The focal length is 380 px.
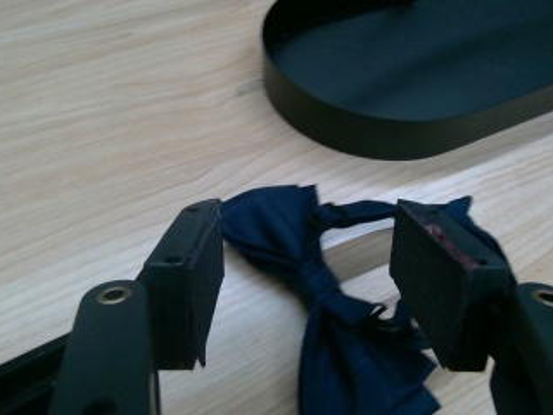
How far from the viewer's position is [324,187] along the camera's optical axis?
20.0cm

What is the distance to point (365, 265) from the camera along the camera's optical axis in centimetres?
17.4

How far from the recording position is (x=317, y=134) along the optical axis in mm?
212

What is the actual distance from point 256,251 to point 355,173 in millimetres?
74

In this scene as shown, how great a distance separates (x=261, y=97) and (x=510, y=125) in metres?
0.151

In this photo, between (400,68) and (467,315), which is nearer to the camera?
(467,315)

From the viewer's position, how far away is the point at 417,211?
9.5 cm

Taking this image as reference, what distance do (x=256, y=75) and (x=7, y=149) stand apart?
157 millimetres

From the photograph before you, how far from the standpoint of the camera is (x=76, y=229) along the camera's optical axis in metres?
0.183

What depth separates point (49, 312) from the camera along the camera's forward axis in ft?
0.524

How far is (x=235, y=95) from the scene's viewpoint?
0.241m

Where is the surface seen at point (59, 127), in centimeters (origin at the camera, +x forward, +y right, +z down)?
(22.3, -13.0, -4.8)

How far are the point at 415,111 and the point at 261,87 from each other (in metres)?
0.098

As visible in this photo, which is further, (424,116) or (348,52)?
(348,52)

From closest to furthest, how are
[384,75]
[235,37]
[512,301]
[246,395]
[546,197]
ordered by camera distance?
[512,301], [246,395], [546,197], [384,75], [235,37]

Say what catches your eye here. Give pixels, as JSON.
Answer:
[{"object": "dark navy bow tie", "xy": [322, 277]}]

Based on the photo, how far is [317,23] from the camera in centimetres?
28.2

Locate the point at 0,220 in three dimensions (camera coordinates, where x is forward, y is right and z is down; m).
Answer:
(0.185, -0.138, 0.007)
